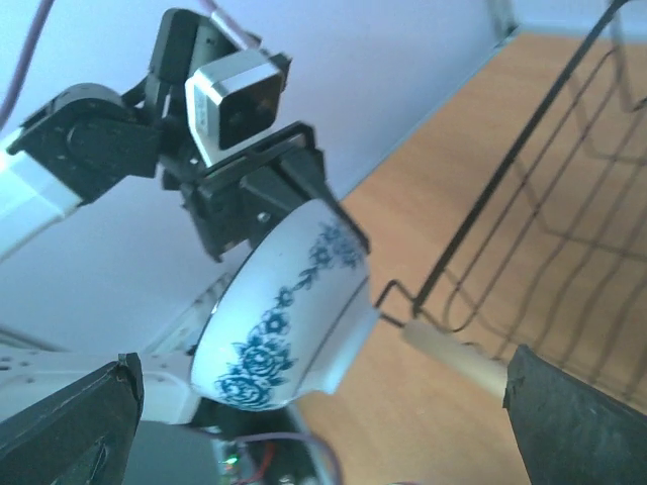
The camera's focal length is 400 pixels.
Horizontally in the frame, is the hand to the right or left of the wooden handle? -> Left
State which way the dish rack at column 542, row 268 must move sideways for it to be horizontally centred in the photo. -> Left
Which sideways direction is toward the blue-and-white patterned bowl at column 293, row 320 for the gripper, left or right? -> Left
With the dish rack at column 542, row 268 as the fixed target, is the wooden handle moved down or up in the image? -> Up
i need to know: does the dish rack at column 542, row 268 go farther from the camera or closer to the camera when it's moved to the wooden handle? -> Closer
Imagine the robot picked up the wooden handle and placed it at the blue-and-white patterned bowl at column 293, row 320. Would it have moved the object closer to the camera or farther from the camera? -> Closer
